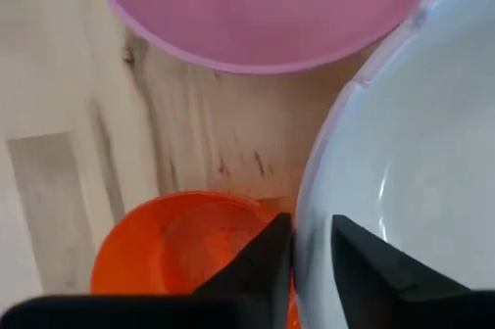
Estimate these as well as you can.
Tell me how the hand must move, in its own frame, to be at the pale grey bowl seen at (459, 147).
2.6 inches right; 0.8 inches up; 1.3 inches forward.
